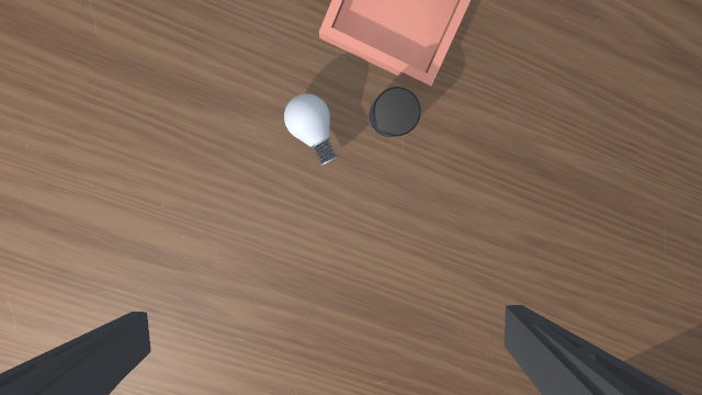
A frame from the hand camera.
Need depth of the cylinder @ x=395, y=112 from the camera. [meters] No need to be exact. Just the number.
0.26
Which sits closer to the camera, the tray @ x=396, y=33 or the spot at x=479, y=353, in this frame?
tray @ x=396, y=33
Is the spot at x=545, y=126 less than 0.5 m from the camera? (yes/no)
yes
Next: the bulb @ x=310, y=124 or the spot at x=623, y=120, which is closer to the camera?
bulb @ x=310, y=124
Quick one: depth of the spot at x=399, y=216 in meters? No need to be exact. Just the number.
0.31
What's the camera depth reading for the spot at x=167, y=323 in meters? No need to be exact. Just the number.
0.31
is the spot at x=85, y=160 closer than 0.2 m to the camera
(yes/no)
no
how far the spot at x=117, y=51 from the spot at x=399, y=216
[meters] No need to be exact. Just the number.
0.26
